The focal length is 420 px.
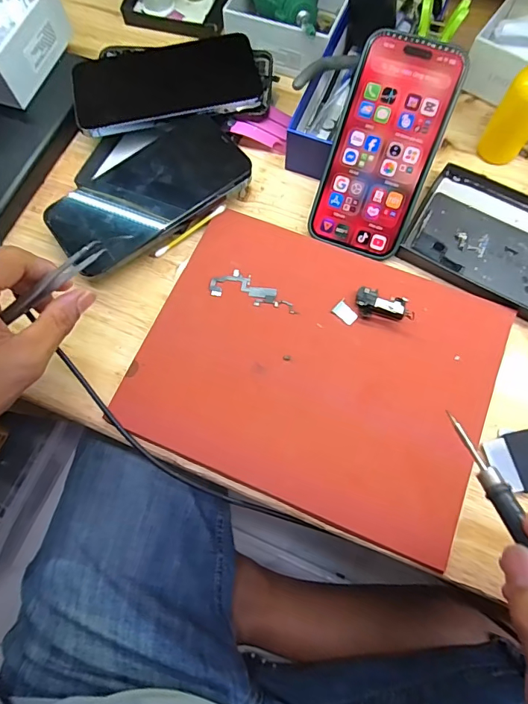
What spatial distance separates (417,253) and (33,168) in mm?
330

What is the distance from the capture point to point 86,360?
0.321 m

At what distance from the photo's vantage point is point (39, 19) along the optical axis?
354 millimetres

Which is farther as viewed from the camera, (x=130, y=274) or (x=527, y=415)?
(x=130, y=274)

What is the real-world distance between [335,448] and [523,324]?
0.579ft

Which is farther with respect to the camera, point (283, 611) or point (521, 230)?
point (283, 611)

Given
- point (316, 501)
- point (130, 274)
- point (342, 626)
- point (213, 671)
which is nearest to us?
point (316, 501)

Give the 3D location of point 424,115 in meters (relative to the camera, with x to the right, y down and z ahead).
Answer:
(0.115, -0.169, 0.302)

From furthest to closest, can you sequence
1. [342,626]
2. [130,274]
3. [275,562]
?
[275,562] > [342,626] > [130,274]

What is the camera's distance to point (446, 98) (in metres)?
0.295

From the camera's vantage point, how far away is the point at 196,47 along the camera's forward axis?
36.8 centimetres

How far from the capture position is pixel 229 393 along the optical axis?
0.998 feet

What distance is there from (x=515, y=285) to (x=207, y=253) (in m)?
0.244

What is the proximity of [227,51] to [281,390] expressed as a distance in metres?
0.300

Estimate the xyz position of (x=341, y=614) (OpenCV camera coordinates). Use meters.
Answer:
(0.083, 0.282, 0.452)

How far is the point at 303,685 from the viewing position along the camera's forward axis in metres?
0.425

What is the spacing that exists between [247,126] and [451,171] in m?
0.180

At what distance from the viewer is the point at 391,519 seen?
0.912 feet

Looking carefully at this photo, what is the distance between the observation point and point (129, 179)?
33.6 centimetres

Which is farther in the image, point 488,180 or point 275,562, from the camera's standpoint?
point 275,562

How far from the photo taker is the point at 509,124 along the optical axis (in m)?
0.333

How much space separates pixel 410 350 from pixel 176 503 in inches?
10.49

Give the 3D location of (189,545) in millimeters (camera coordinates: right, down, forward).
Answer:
(-74, 194, 423)
